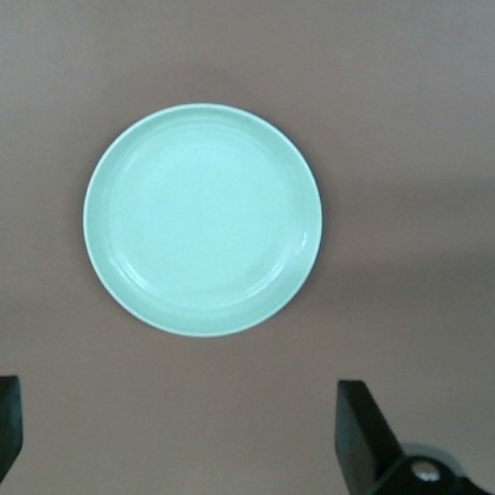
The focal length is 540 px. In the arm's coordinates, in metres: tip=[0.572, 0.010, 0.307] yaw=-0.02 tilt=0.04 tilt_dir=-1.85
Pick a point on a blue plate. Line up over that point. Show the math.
Blue plate: pixel (202, 214)
Going straight down, the gripper lands at: (206, 210)
Offset right in the picture ≈ -0.004 m
Offset up in the picture ≈ -0.004 m
Picture right, in the arm's axes = (cos(yaw), sin(yaw)) = (cos(-0.02), sin(-0.02)) = (1.000, -0.020)
Picture up, in the arm's axes = (-sin(yaw), cos(yaw)) = (0.020, 1.000)
Move = offset right × picture right + offset up × picture up = -0.004 × (1.000, -0.020) + (-0.004) × (0.020, 1.000) = (-0.004, -0.004) m
Target = tip + move = (0.572, 0.010) + (-0.004, -0.004) = (0.568, 0.006) m
Distance to move = √((-0.004)² + (-0.004)²) = 0.006 m
Lined up to begin with (within 0.02 m)? 0.006 < 0.02, so yes
